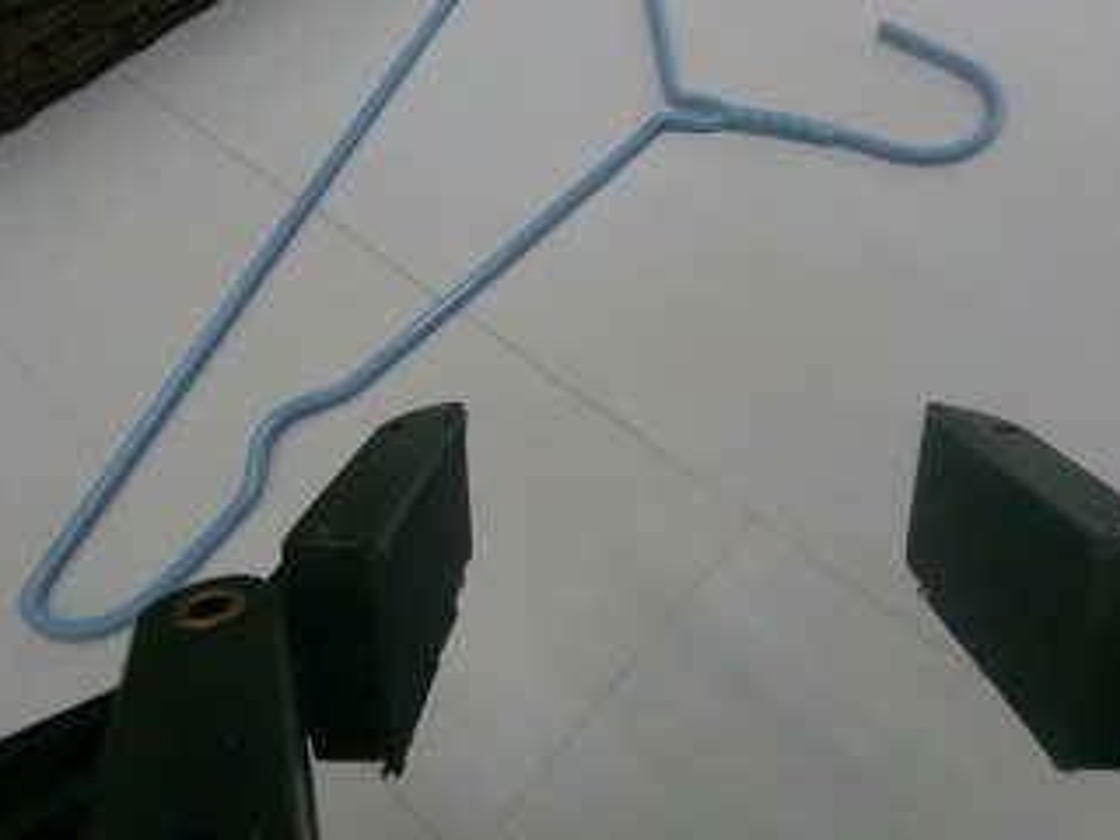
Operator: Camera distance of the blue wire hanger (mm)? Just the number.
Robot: 242
